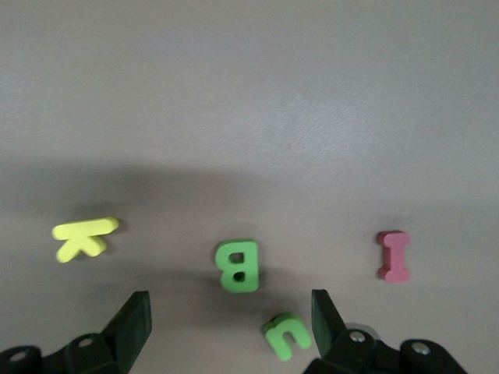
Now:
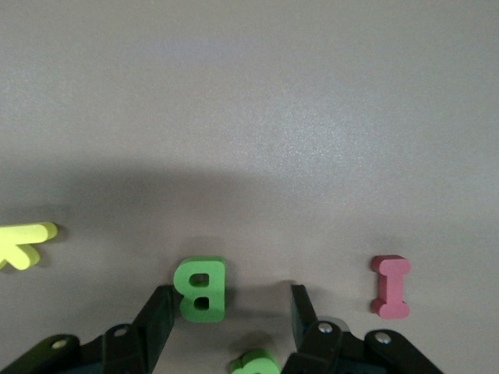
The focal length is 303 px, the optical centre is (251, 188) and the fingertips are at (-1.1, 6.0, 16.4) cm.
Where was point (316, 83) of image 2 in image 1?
[325, 90]
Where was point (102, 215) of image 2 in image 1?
[153, 209]
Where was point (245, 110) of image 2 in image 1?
[267, 115]
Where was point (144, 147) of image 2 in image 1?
[180, 150]
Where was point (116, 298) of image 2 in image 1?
[169, 276]
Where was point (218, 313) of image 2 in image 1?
[253, 284]
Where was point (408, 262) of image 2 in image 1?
[408, 236]
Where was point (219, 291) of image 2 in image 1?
[253, 266]
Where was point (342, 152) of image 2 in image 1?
[349, 146]
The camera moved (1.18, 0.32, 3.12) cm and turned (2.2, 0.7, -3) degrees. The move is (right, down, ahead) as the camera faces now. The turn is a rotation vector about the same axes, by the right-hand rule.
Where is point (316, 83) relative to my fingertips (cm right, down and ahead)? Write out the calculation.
In image 1: (325, 90)
Lens distortion: small
With the camera's turn undone = (325, 90) rotated by (-2.2, -0.7, 3) degrees = (325, 107)
Disparity in y = 107 - 83 = 24 px
Pixels from centre = 107 - 188 = -81 px
Depth = (focal length * move down - pixels from centre * move ahead) / disparity = (303 * 0.32 - (-81) * 3.12) / 24 = (96.96 - (-252.72)) / 24 = 349.68 / 24 = 14.6 cm
Right of the camera = (x - centre x) * depth / focal length = (316 - 251) * 14.6 / 303 = 3.1 cm
Down from the camera = (y - centre y) * depth / focal length = (83 - 188) * 14.6 / 303 = -5.1 cm
Offset = (right, down, depth) - fingertips = (3.1, -5.1, 14.6) - (-1.1, 6.0, 16.4) = (4.2, -11.1, -1.8) cm
If I closed now, would that point be between the fingertips? no
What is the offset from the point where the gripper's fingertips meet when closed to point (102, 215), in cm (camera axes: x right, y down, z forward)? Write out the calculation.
In image 1: (153, 209)
Lens distortion: small
With the camera's turn undone = (153, 209) rotated by (-2.2, -0.7, 3) degrees = (147, 216)
Disparity in x = 147 - 102 = 45 px
Pixels from centre = 147 - 251 = -104 px
Depth = (focal length * move right - pixels from centre * move ahead) / disparity = (303 * 1.18 - (-104) * 3.12) / 45 = (357.54 - (-324.48)) / 45 = 682.02 / 45 = 15.2 cm
Right of the camera = (x - centre x) * depth / focal length = (102 - 251) * 15.2 / 303 = -7.5 cm
Down from the camera = (y - centre y) * depth / focal length = (215 - 188) * 15.2 / 303 = 1.4 cm
Offset = (right, down, depth) - fingertips = (-7.5, 1.4, 15.2) - (-1.1, 6.0, 16.4) = (-6.4, -4.6, -1.2) cm
If I closed now, would that point be between the fingertips? no
